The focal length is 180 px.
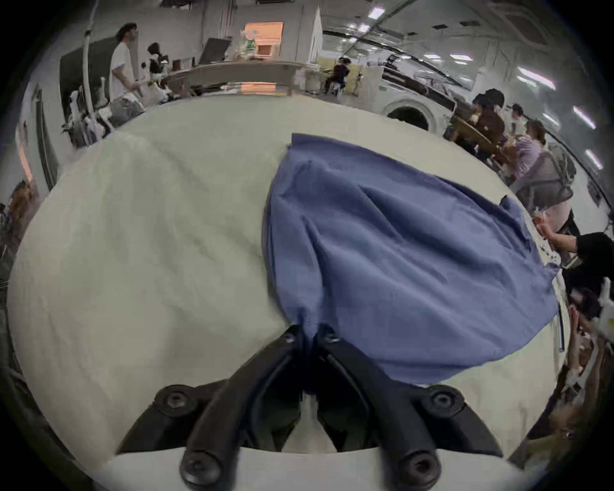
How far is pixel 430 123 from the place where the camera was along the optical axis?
863 millimetres

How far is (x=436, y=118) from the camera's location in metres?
0.821

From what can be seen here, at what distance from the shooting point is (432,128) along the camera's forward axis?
889 mm

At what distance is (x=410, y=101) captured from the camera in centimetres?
78.0

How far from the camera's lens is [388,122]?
21.75 inches

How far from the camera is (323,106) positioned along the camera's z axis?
528mm

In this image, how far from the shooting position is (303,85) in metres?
3.956

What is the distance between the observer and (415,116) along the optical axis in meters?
0.868

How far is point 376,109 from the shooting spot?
0.880 m
